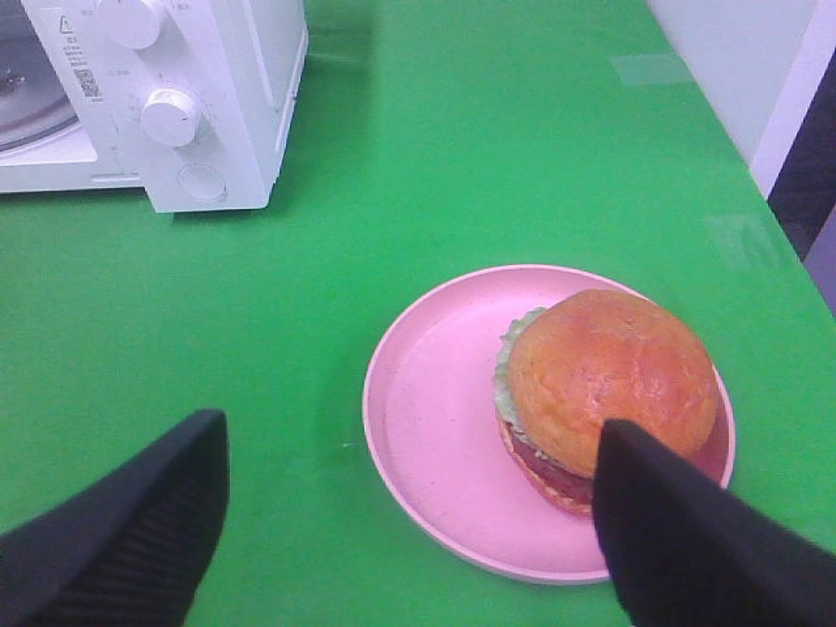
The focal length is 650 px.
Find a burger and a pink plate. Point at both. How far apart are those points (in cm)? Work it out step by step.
Burger: pixel (602, 355), depth ≈ 31.4 cm
Pink plate: pixel (442, 460), depth ≈ 38.5 cm
Offset in the image plane ≈ 10.1 cm
Depth offset = 38.5 − 31.4 = 7.1 cm
Total distance = √(offset in the image plane² + depth offset²) = √(10.1² + 7.1²) = 12.3 cm
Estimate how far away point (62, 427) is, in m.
0.418
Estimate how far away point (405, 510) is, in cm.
34.8
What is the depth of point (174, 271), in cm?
50.3
